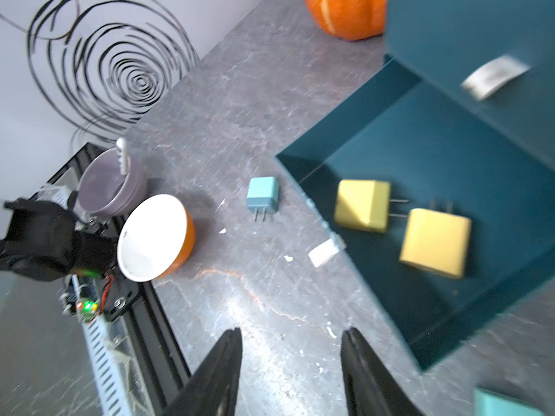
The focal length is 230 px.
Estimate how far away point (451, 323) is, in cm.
17.9
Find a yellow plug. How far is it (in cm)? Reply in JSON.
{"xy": [434, 249], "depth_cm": 17.9}
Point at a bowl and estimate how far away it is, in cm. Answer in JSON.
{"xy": [157, 237], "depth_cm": 37.2}
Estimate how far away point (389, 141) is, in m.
0.245
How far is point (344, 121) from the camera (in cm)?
23.7
